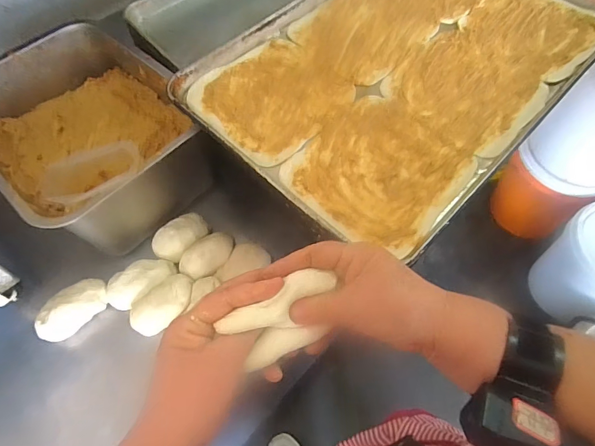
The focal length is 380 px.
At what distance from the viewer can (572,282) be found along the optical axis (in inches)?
43.32

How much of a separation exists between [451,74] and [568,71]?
0.539 feet

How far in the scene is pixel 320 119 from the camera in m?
0.500

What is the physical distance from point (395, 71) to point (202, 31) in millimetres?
387

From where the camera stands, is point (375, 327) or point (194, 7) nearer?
point (375, 327)

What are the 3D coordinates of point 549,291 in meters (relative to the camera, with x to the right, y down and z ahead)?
(0.846, 0.230, 1.219)

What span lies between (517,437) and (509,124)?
387mm

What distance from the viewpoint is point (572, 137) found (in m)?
0.971

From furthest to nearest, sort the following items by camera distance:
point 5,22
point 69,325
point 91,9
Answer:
1. point 91,9
2. point 5,22
3. point 69,325

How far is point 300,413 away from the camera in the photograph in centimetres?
116.6

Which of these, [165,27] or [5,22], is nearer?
[165,27]

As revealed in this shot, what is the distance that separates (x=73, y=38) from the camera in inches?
26.66

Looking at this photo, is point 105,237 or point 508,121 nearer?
point 508,121

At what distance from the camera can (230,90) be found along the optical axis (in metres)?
0.539

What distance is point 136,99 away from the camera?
666 millimetres

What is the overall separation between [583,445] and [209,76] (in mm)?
565

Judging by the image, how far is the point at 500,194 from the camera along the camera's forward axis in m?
1.390

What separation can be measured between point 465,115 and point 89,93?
61.3cm

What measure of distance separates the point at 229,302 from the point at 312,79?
0.377 metres

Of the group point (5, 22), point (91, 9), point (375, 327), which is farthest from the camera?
point (91, 9)

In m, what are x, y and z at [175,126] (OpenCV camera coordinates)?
(-0.190, -0.154, 0.621)

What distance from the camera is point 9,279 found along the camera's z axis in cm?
56.4

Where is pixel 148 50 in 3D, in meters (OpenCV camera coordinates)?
(-0.232, -0.272, 0.617)
